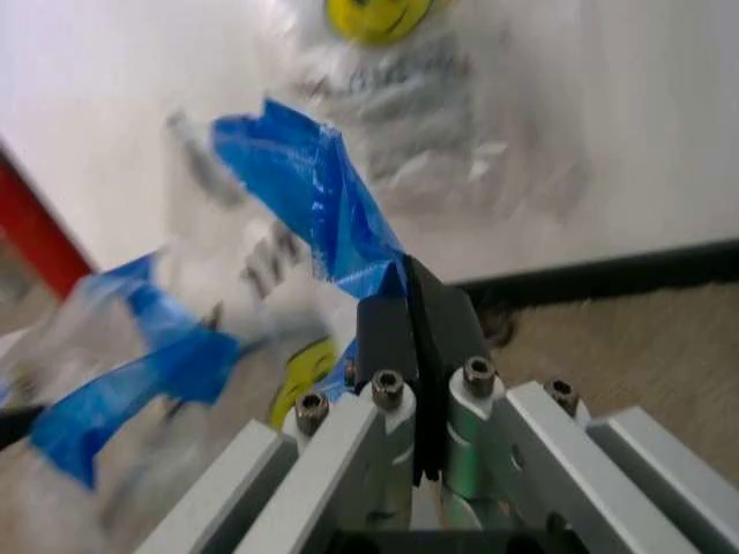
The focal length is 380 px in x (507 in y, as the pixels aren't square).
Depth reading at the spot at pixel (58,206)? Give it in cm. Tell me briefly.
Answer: That's 72.6 cm.
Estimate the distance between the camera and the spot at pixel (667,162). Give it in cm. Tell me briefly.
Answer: I'd estimate 41.4 cm.
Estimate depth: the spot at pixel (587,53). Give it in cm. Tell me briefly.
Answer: Maybe 38.2 cm.
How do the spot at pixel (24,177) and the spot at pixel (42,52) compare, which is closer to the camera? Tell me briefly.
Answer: That's the spot at pixel (42,52).
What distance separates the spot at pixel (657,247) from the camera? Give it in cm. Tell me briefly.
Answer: Roughly 46.6 cm.
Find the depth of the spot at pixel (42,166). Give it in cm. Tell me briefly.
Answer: 68.1 cm from the camera.
